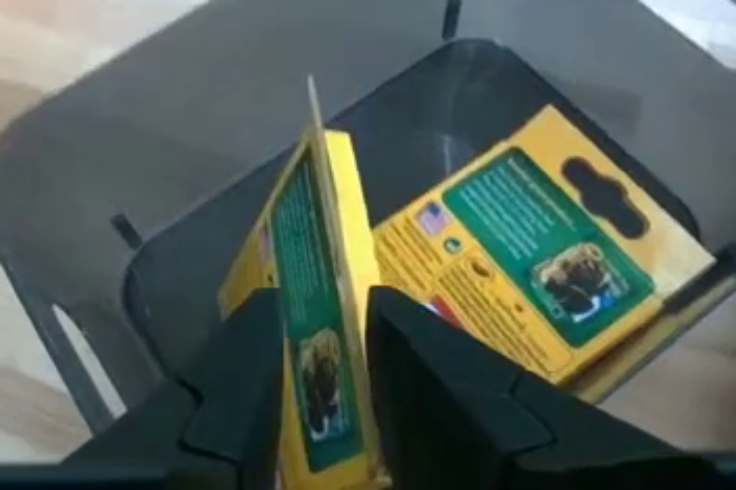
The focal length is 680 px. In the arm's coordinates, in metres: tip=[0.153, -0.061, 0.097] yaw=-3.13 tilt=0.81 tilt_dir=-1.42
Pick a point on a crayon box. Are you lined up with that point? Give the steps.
Crayon box: pixel (320, 322)
Where the gripper would land if it went straight down: (338, 328)
Gap right in the picture ≈ -0.004 m
Gap up in the picture ≈ 0.004 m
Picture right, in the arm's axes = (cos(yaw), sin(yaw)) = (cos(-3.13), sin(-3.13)) = (-1.000, -0.012)
Picture up, in the arm's axes = (-sin(yaw), cos(yaw)) = (0.012, -1.000)
Move = gap right × picture right + gap up × picture up = -0.004 × (-1.000, -0.012) + 0.004 × (0.012, -1.000) = (0.004, -0.004) m
New position = tip + move = (0.153, -0.061) + (0.004, -0.004) = (0.157, -0.065) m
Distance to move = √(0.004² + (-0.004)²) = 0.006 m
Lined up (within 0.02 m)? 0.006 < 0.02, so yes
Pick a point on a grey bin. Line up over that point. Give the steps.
Grey bin: pixel (213, 180)
Where the gripper would land if it went straight down: (338, 328)
Gap right in the picture ≈ -0.047 m
Gap up in the picture ≈ 0.082 m
Picture right, in the arm's axes = (cos(yaw), sin(yaw)) = (cos(-3.13), sin(-3.13)) = (-1.000, -0.012)
Picture up, in the arm's axes = (-sin(yaw), cos(yaw)) = (0.012, -1.000)
Move = gap right × picture right + gap up × picture up = -0.047 × (-1.000, -0.012) + 0.082 × (0.012, -1.000) = (0.048, -0.081) m
New position = tip + move = (0.153, -0.061) + (0.048, -0.081) = (0.201, -0.142) m
Distance to move = √(0.048² + (-0.081)²) = 0.094 m
Lined up before moving (within 0.02 m)? 0.094 ≥ 0.02, so no
